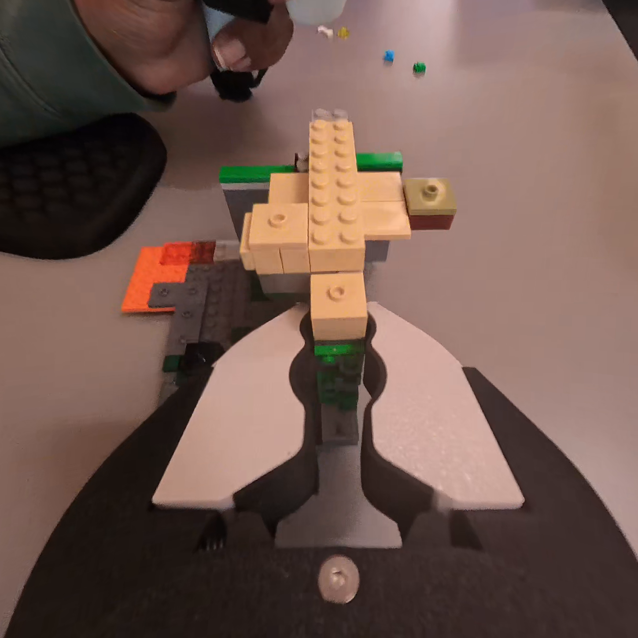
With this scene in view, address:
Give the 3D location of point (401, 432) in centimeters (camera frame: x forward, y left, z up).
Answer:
(7.4, -1.8, -2.4)

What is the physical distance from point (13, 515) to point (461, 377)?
21.7 cm

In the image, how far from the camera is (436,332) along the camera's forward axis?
0.204 meters

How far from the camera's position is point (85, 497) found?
0.214 ft

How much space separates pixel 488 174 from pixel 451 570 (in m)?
0.268

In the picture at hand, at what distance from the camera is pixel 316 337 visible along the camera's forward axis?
0.109 m

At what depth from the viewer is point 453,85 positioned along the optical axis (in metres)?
0.293

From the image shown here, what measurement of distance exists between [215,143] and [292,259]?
8.59 inches

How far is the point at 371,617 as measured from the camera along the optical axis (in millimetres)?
44

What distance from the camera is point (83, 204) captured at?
0.231 metres

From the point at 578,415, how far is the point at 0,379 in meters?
0.315

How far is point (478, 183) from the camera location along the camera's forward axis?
249 mm

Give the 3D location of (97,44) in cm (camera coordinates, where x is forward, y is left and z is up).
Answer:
(19.2, 11.1, 13.9)

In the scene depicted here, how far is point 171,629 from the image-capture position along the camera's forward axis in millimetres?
45

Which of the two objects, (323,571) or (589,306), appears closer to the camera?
(323,571)

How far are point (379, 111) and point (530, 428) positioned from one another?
0.923 ft

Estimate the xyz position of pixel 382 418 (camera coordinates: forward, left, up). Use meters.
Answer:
(0.078, -0.015, -0.022)

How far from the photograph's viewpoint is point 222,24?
0.591 feet

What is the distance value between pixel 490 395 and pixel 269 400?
5.3cm
